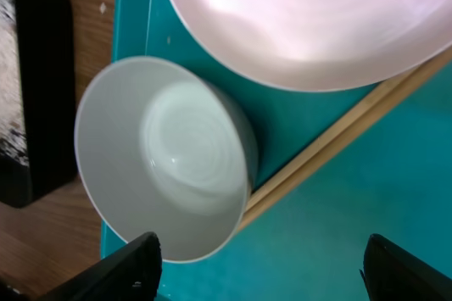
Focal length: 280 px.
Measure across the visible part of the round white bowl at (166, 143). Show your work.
Actual span ≈ 11.2 cm
Edge pixels: (123, 239), (199, 79)
Span in pixels = √((199 − 123)² + (239 − 79)²) = 177 px
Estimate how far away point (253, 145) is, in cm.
16.4
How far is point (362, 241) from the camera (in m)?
0.17
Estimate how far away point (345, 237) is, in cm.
17.7
